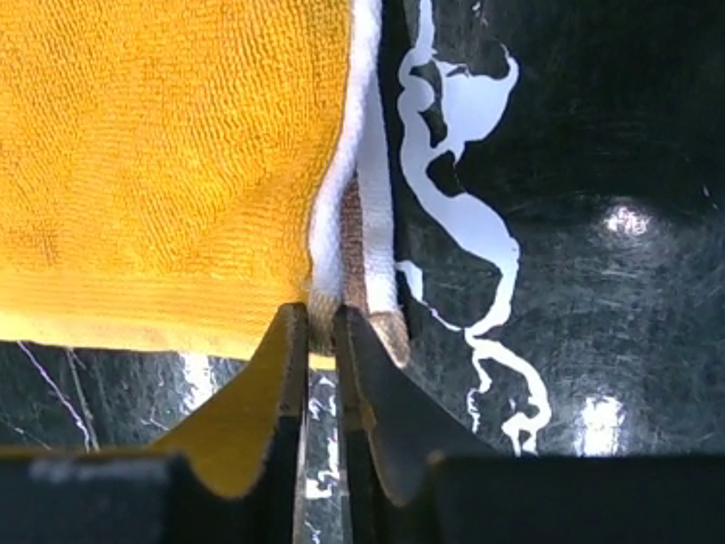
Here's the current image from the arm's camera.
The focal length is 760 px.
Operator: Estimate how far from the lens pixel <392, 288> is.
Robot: About 6.7 inches
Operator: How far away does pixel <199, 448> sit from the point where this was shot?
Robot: About 3.2 inches
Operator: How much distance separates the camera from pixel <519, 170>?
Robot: About 5.9 inches
